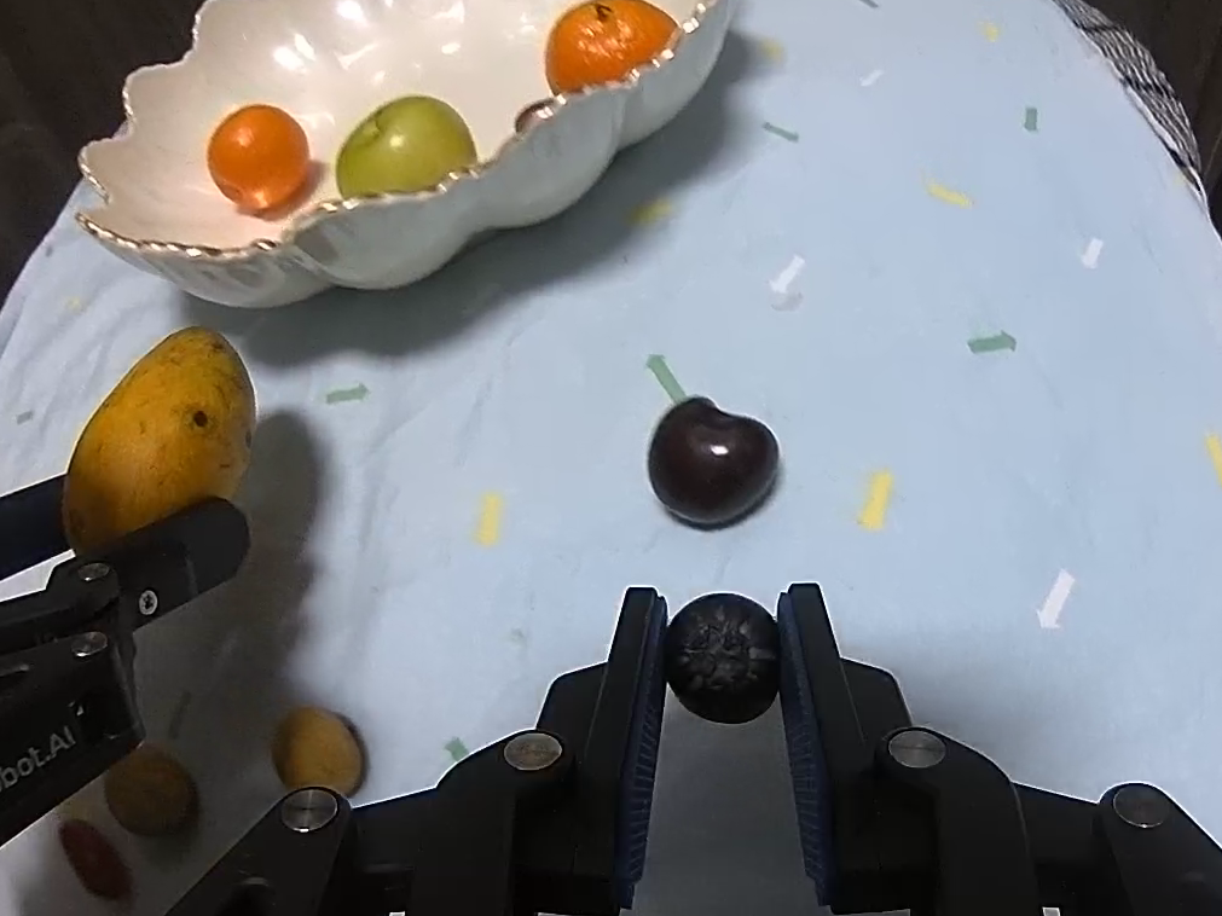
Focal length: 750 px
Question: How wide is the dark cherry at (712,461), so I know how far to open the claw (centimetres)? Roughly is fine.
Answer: ~3 centimetres.

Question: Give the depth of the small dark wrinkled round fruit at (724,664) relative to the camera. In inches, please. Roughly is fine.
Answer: ~4 inches.

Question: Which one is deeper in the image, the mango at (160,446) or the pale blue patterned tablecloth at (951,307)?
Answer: The pale blue patterned tablecloth.

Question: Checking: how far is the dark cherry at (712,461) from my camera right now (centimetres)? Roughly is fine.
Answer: ~16 centimetres.

